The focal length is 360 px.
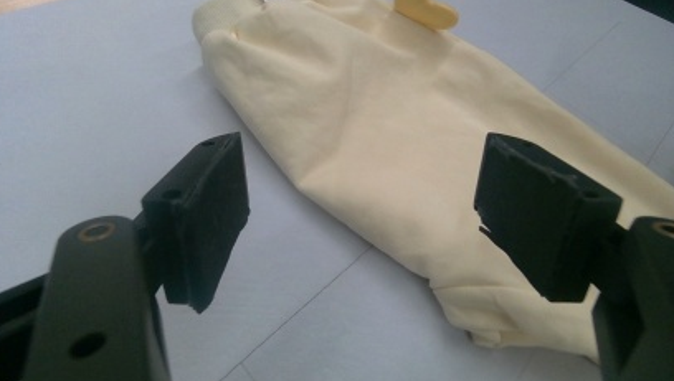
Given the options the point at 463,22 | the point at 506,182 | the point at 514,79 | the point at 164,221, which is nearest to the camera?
the point at 164,221

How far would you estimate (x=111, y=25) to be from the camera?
26.4 centimetres

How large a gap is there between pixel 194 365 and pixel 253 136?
0.432 feet

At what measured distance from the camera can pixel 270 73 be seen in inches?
8.15

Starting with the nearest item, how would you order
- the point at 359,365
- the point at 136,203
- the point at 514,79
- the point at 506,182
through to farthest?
the point at 506,182
the point at 359,365
the point at 136,203
the point at 514,79

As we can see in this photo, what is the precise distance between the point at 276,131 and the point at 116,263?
0.146 meters

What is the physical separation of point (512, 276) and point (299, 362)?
0.348ft

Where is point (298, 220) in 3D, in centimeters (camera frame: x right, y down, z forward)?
(-2.1, 1.6, 19.6)

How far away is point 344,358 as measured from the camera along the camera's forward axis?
16.0 cm

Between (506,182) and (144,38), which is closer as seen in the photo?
(506,182)

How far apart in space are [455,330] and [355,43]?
17.5 centimetres

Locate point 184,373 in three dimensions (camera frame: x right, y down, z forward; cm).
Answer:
(-6.3, 7.6, 14.8)

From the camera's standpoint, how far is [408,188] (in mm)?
197

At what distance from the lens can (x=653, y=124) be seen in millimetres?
292

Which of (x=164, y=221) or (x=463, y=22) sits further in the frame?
(x=463, y=22)

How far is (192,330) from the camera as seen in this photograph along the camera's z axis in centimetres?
15.7

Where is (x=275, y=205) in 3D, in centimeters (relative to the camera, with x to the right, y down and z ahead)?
(-3.4, 0.8, 20.0)

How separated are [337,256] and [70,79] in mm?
205

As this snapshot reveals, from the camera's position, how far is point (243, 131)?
8.93 inches

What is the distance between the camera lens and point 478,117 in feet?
0.773

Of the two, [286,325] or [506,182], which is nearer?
[506,182]

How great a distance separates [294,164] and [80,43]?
186mm

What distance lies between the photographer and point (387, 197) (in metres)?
0.190
